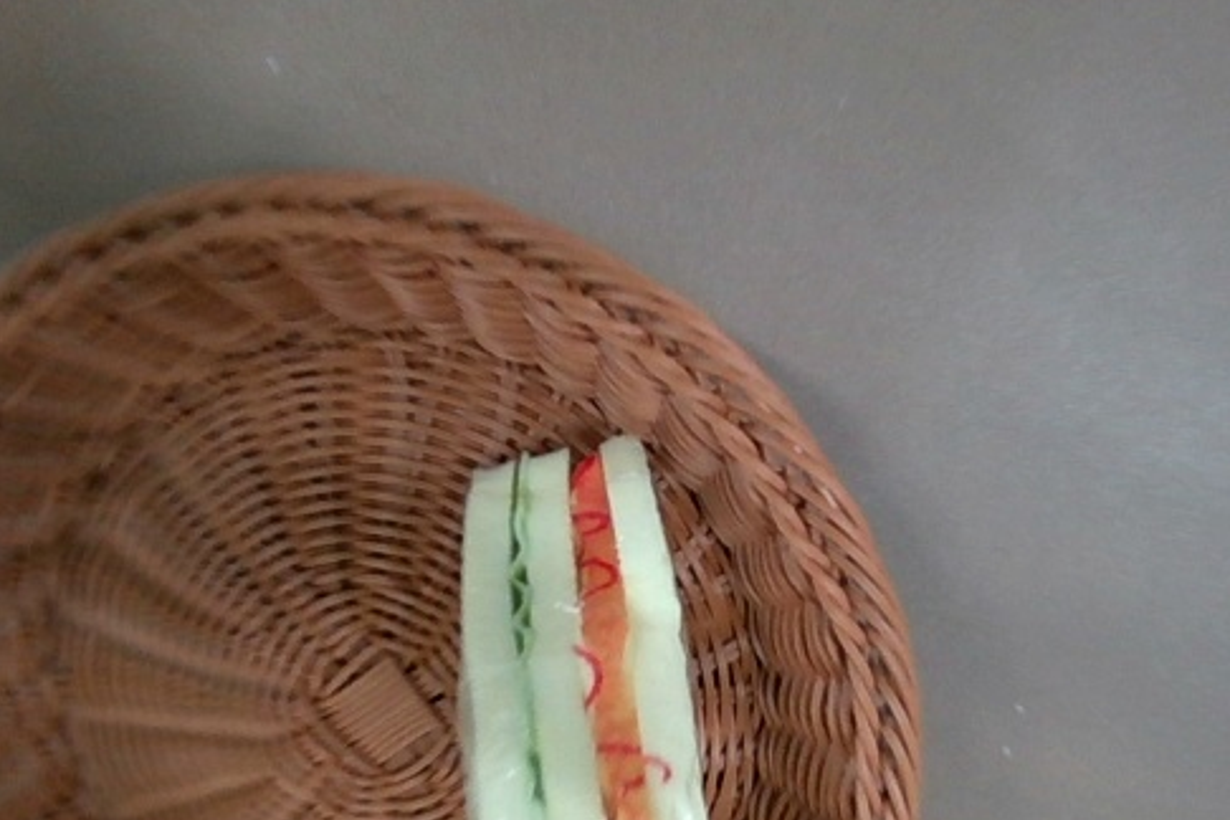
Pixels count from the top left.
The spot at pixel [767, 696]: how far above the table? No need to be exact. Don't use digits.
two centimetres

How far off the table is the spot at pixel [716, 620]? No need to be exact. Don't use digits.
two centimetres

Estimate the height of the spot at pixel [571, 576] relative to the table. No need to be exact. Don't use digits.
six centimetres

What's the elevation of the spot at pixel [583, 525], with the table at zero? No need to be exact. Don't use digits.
five centimetres

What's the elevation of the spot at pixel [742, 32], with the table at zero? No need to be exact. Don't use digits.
zero centimetres

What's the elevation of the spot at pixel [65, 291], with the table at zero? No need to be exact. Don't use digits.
five centimetres

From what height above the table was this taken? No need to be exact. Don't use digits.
twenty-seven centimetres

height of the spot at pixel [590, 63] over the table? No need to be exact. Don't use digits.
zero centimetres

